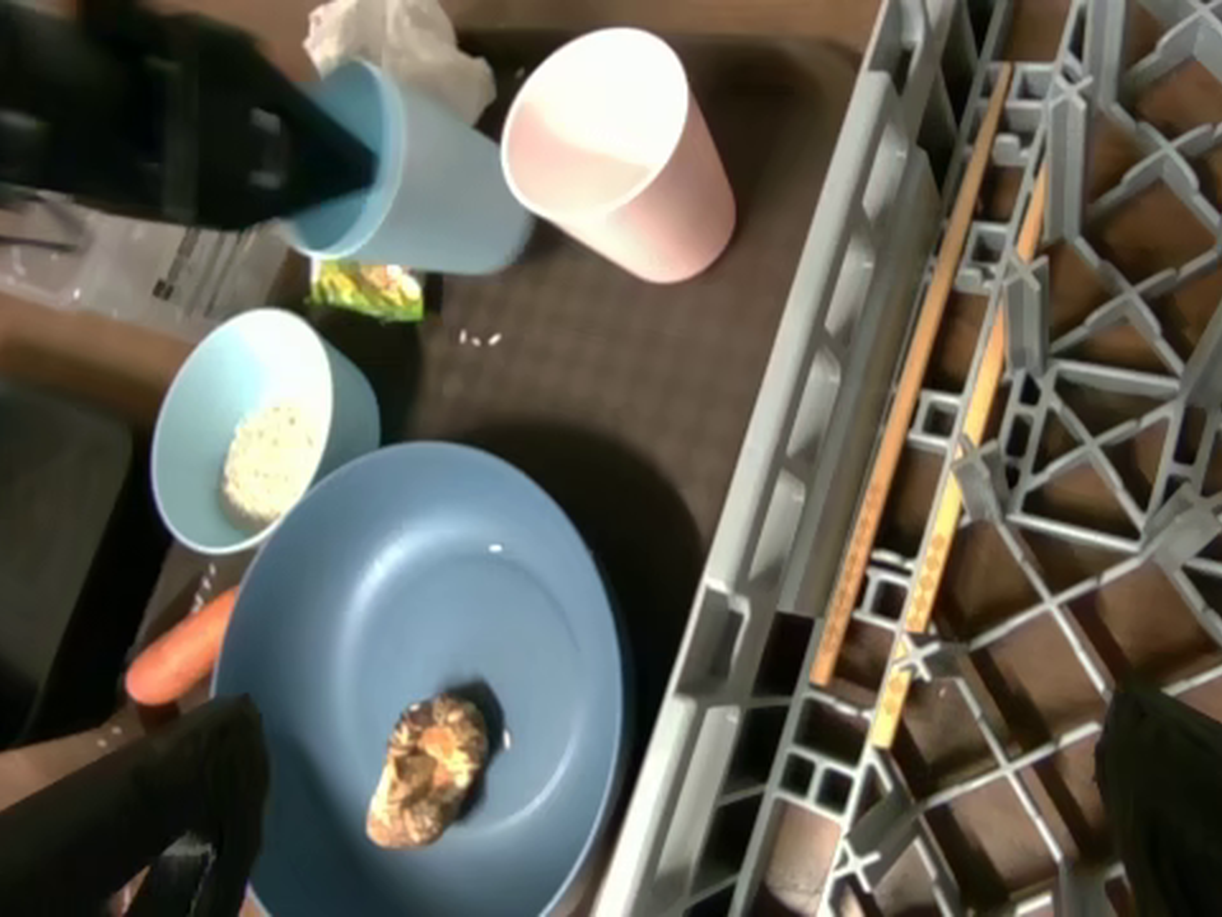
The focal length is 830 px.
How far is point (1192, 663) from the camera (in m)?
0.26
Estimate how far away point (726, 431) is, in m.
0.34
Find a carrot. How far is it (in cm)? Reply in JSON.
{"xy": [174, 661], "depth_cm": 40.6}
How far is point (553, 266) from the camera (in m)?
0.40
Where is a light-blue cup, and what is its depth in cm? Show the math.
Pixel: (441, 220)
Opposite edges: (404, 262), (429, 98)
Apparent size = sqrt((429 - 404)^2 + (262 - 98)^2) = 166 px
True size ≈ 6.5 cm
Distance from the camera = focal length * true size / apparent size = 830 * 6.5 / 166 = 32.5 cm
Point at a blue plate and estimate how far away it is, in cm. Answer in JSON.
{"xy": [423, 594], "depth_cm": 37.9}
